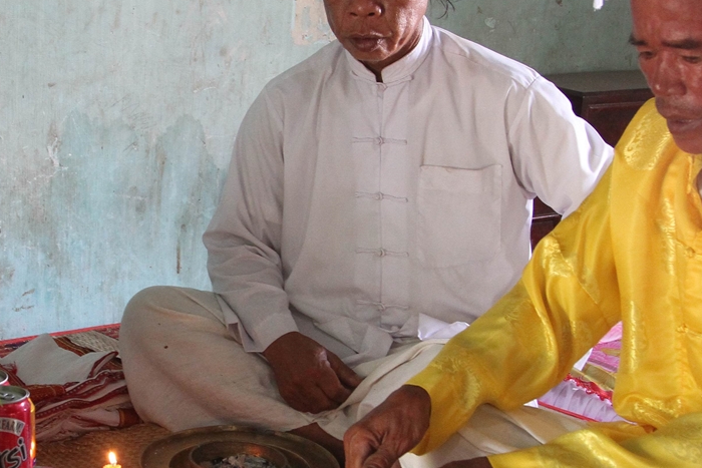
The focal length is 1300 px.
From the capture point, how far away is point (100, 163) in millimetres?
3863

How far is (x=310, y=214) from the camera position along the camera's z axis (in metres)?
2.95

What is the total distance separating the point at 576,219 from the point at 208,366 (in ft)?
3.02

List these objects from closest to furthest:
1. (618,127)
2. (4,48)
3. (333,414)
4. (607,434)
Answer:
(607,434) → (333,414) → (4,48) → (618,127)

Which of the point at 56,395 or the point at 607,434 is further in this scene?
the point at 56,395

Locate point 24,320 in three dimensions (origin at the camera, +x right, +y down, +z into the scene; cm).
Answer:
(-96, 25, 376)

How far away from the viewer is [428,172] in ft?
9.40

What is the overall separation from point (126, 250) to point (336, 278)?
127 cm

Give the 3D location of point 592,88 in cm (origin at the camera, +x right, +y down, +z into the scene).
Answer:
(86, -52, 481)

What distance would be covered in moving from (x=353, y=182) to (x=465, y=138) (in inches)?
10.3

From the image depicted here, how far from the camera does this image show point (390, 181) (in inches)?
114

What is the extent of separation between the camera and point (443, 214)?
2865mm

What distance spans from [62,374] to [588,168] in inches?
49.9

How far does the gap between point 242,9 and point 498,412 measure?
2260 millimetres

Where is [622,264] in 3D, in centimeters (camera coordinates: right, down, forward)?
(42, 5, 210)

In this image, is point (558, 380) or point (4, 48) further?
point (4, 48)

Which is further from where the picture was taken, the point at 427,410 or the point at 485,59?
the point at 485,59

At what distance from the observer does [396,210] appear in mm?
2886

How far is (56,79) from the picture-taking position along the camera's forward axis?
3.70m

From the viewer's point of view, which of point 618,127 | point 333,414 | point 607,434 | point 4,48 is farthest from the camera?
point 618,127

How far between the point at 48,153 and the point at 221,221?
3.09 feet

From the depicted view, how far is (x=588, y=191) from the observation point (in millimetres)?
2796

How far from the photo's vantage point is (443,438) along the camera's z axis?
2.07 m
